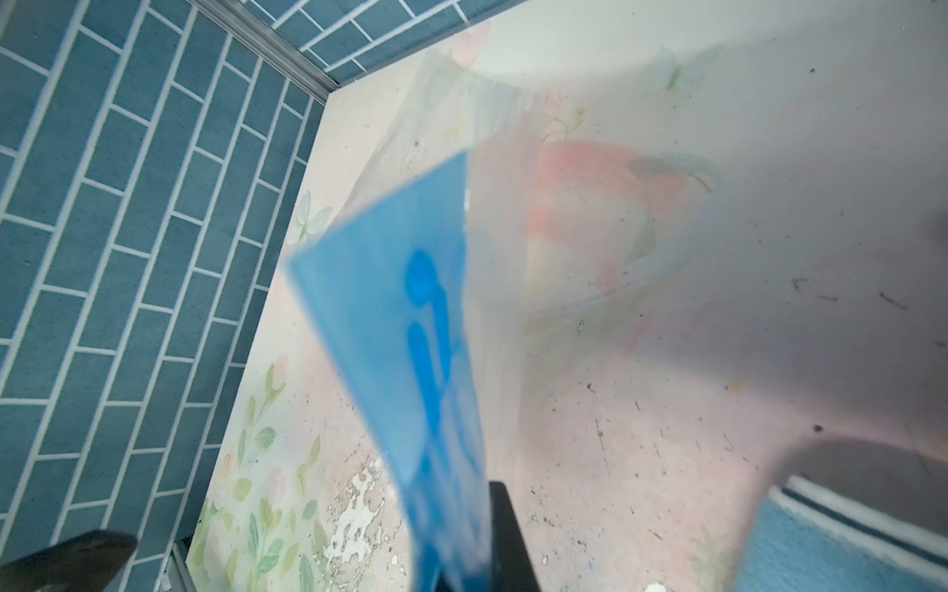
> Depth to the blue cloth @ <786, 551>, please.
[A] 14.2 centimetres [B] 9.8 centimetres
[A]
